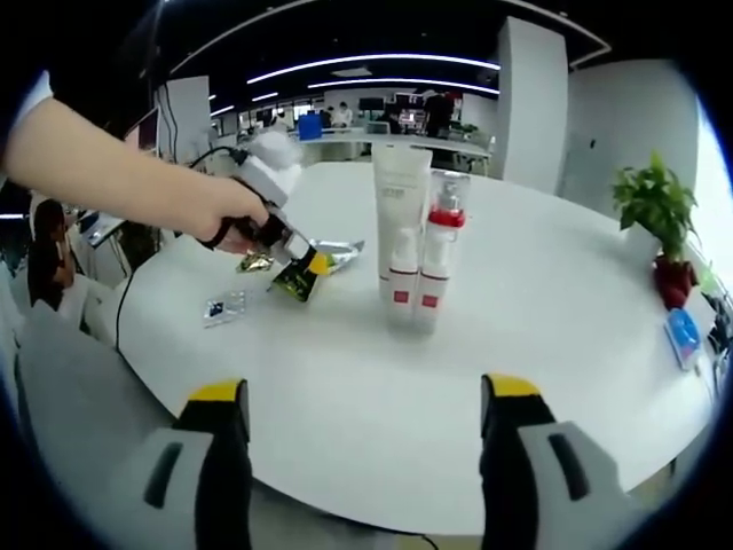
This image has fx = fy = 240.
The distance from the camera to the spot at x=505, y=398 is 8 centimetres.
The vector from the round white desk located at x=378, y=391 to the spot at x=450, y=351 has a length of 9 centimetres.
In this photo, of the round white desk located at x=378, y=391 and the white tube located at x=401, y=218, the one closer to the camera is the round white desk.
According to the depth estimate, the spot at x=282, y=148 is 22 centimetres from the camera.
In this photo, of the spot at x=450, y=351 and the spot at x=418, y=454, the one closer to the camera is the spot at x=418, y=454.
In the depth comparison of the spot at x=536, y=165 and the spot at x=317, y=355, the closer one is the spot at x=317, y=355.
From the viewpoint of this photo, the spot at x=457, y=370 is 22 centimetres away.
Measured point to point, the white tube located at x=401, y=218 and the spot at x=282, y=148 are 15 centimetres apart.
